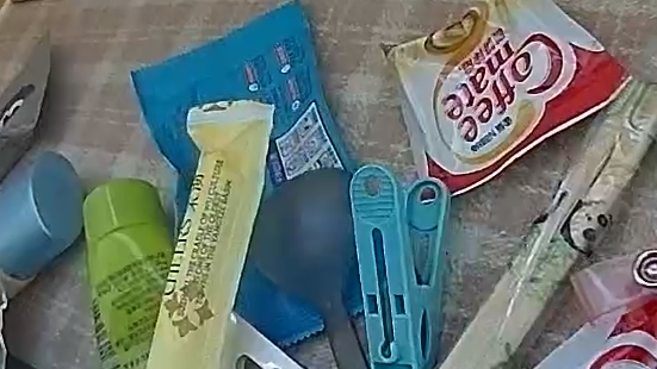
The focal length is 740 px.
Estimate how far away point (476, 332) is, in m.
0.168
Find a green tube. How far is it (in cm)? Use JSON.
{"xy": [130, 243], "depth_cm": 20.6}
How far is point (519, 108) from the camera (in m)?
0.185
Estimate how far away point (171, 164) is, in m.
0.243
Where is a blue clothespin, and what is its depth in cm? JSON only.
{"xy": [395, 221], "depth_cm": 16.2}
